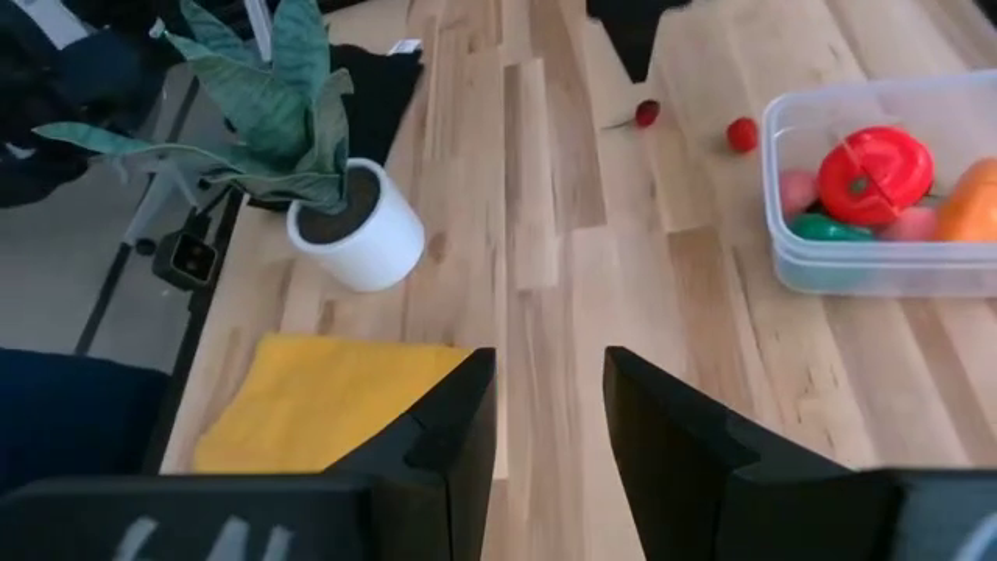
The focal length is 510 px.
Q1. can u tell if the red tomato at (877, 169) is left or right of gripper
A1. Right, judging by the image.

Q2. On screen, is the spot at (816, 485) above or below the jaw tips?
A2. In the photo, the spot at (816, 485) is below the jaw tips.

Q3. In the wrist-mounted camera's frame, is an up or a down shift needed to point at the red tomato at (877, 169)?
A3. Up, toward the red tomato at (877, 169).

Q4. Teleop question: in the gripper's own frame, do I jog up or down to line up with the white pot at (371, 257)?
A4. You'd move down.

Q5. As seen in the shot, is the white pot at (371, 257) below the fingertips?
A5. No.

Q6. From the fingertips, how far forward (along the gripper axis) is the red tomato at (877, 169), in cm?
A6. Something like 20.9 cm.

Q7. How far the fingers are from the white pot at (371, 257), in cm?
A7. 33.4 cm in a straight line.

